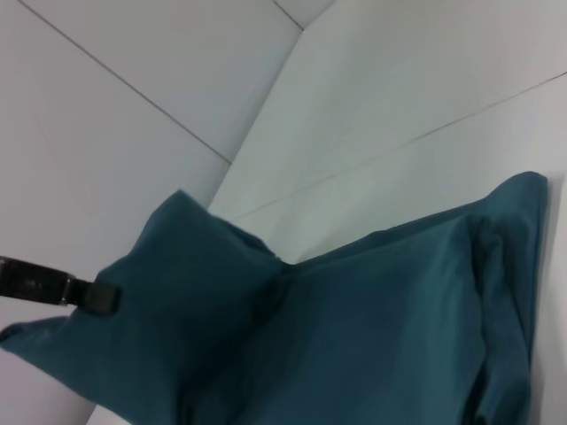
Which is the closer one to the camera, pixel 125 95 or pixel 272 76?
pixel 125 95

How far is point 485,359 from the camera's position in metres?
0.32

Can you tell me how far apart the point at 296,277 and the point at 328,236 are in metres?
0.06

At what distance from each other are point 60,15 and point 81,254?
43.9 centimetres

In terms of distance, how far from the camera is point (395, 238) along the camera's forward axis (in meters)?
0.47

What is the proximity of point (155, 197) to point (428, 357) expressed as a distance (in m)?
0.78

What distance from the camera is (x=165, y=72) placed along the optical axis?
3.571 ft

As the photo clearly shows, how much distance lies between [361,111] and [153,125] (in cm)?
50.5

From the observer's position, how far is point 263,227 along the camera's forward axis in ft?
2.44

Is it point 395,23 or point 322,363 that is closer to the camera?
point 322,363

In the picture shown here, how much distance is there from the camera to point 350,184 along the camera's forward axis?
0.61 meters

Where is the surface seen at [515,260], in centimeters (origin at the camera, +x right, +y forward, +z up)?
(14.4, 34.5, -2.9)

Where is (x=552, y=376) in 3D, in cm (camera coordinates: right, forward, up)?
(13.9, 28.6, -8.5)

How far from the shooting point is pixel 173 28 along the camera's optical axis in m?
1.11

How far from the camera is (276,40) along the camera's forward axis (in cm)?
124.7

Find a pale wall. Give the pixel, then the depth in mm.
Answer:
(107, 106), 1016 mm

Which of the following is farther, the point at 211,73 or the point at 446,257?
the point at 211,73

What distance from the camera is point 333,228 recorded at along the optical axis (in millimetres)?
578
